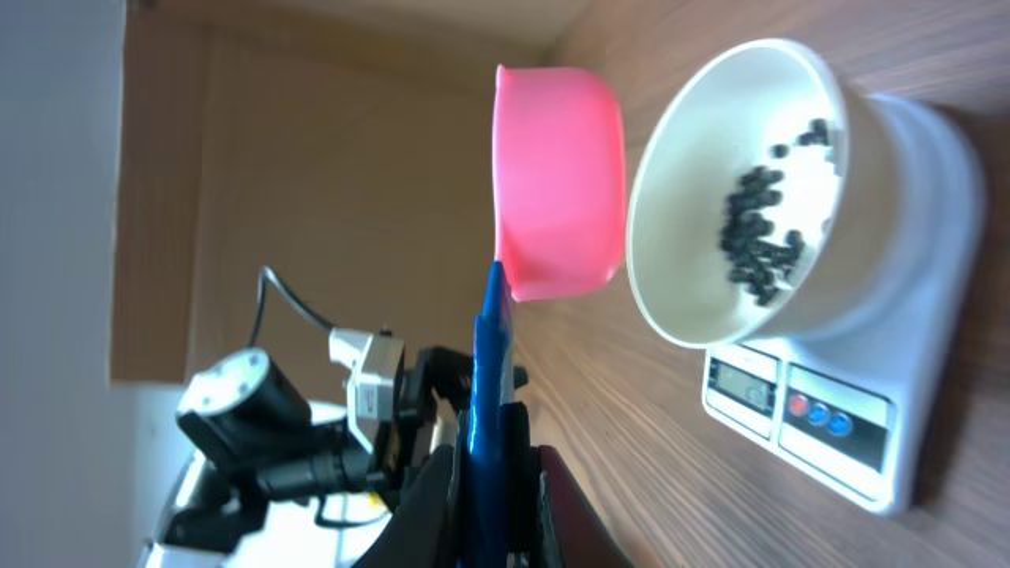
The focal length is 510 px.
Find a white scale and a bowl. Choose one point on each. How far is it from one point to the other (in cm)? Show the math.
White scale: at (826, 393), depth ≈ 28.7 cm
Bowl: at (745, 108), depth ≈ 31.3 cm
Gap across the image ≈ 17.4 cm
Depth gap = 31.3 − 28.7 = 2.6 cm
Distance = √(gap across the image² + depth gap²) = √(17.4² + 2.6²) = 17.6 cm
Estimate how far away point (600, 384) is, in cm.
59.3
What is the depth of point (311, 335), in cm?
101.2
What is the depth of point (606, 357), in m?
0.589
